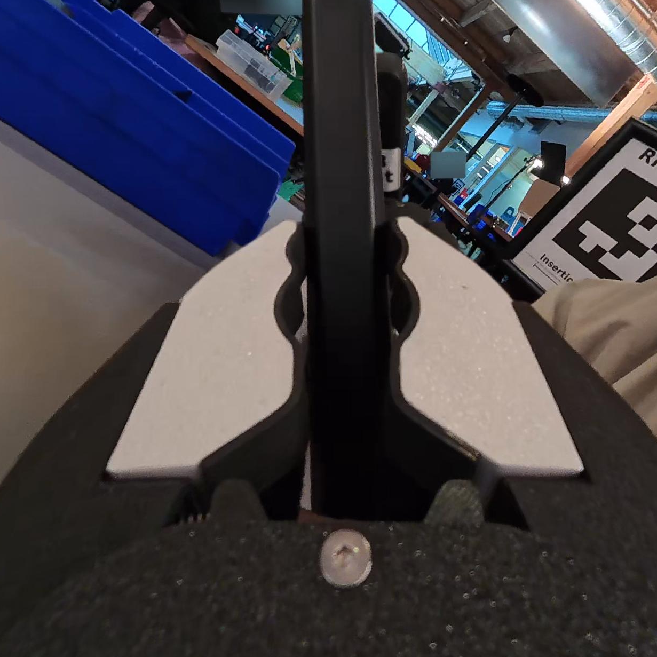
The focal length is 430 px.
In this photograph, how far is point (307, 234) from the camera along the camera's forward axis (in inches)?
4.81

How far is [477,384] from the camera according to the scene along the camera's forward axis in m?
0.076

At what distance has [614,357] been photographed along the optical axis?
1.207 ft

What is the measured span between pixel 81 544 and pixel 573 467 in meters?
0.067

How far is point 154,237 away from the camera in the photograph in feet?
1.172

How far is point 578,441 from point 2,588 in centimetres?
7.7

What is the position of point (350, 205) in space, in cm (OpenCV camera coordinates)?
(0.6, -3.6, 11.8)

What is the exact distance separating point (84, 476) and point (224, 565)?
1.07 inches

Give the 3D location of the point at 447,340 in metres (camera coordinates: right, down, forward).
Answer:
(0.023, 0.001, 0.084)

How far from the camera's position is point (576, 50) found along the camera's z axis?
348.2 cm

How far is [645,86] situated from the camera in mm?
3375

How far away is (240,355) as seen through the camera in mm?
83

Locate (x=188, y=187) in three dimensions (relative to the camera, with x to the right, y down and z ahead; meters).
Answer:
(-0.118, -0.124, 0.358)

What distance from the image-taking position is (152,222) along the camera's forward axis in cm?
37.5

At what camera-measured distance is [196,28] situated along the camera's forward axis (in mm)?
1736

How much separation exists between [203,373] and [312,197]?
0.062 meters

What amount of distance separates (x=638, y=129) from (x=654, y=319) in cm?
42.3

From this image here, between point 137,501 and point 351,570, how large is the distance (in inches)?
1.19
